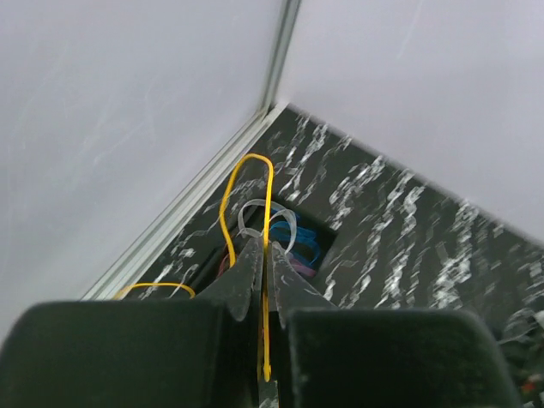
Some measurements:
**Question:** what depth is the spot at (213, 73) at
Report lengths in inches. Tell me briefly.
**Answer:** The spot at (213, 73) is at a depth of 21.7 inches.

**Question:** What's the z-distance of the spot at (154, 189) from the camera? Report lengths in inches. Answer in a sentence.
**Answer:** The camera sees the spot at (154, 189) at a depth of 22.9 inches.

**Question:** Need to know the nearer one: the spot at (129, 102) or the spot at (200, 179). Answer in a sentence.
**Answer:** Of the spot at (129, 102) and the spot at (200, 179), the lower depth value goes to the spot at (129, 102).

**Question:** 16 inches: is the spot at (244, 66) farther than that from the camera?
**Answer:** Yes.

